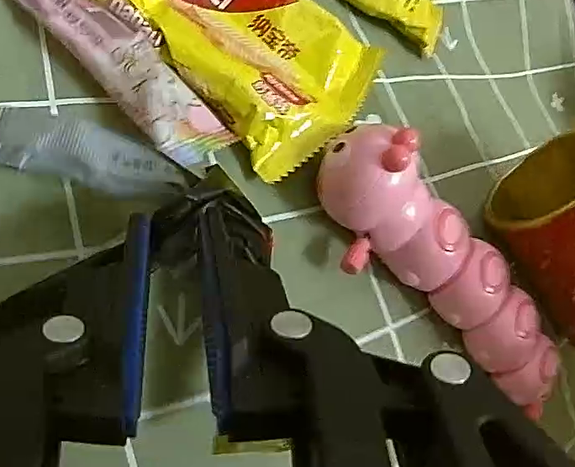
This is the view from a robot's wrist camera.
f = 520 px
From the camera, how far is the spot at pixel (x=561, y=408)? (in metres) Number only.
Answer:
0.217
Estimate the true distance between the pink toy caterpillar near (x=427, y=242) and the pink-white wrapper near (x=108, y=57). (in metres) Number only.
Answer:
0.122
Work out how far the grey wrapper near (x=74, y=154) is from the camera's viewpoint. (in metres) Number only.
Answer:
0.130
Estimate how far from the lens the spot at pixel (x=230, y=354) is. (in metres) Number only.
Answer:
0.082
